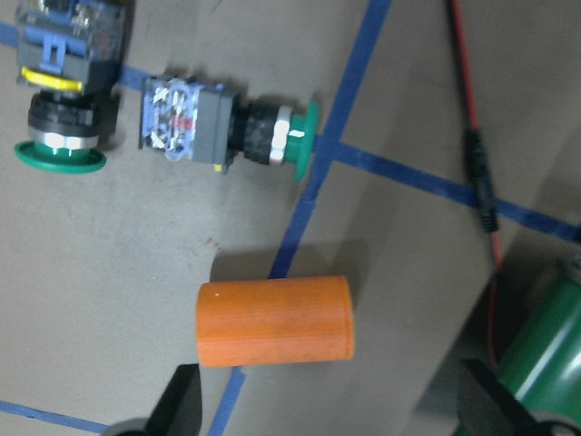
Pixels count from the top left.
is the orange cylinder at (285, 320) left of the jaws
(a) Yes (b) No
a
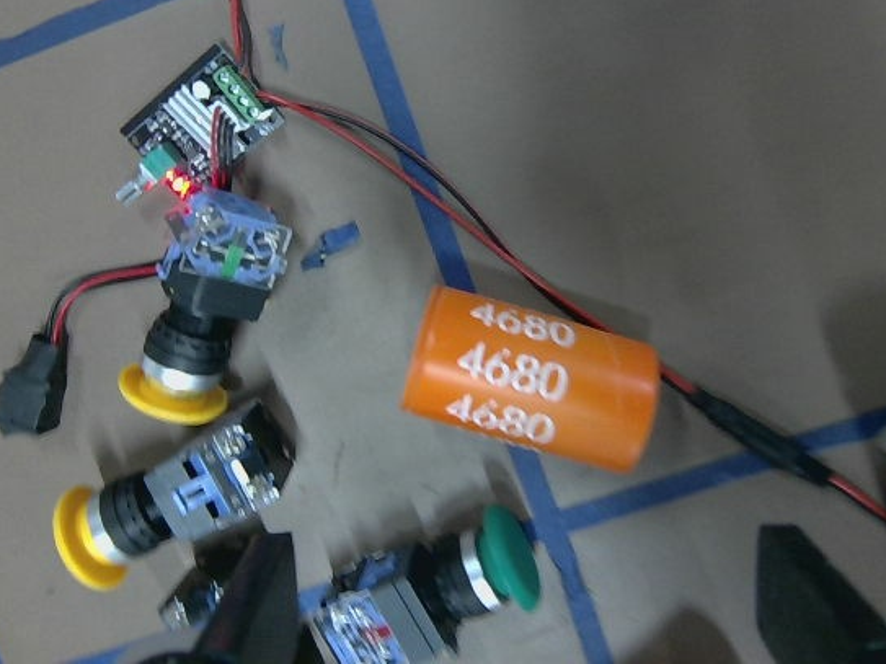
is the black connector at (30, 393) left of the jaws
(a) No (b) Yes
b
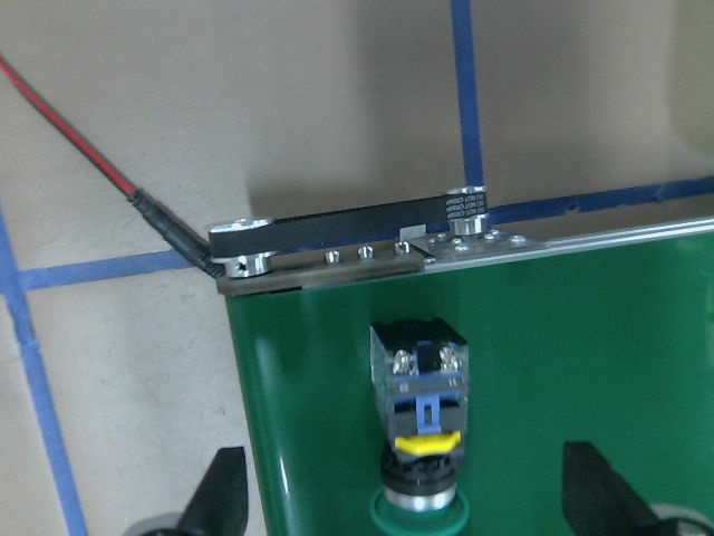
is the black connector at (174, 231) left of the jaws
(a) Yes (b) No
a
